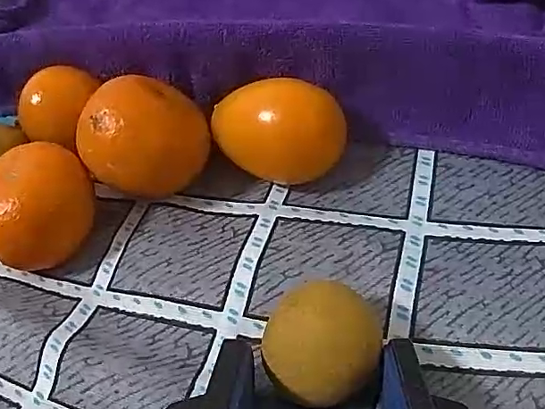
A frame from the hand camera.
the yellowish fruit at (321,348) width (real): 27 mm
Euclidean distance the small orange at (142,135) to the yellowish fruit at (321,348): 81 mm
